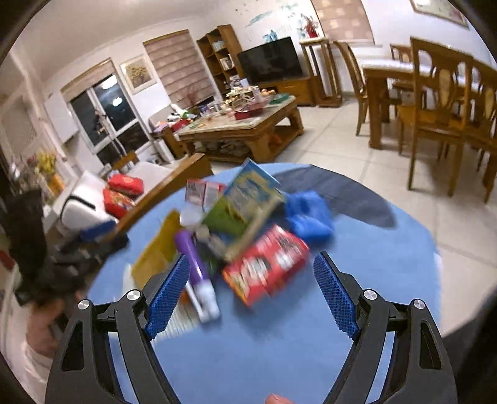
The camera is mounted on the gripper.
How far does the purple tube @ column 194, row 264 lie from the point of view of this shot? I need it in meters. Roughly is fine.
0.22

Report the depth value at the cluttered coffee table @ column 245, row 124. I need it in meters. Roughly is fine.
1.53

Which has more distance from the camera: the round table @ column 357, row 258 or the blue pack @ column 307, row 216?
blue pack

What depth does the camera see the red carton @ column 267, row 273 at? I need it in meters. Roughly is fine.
0.19

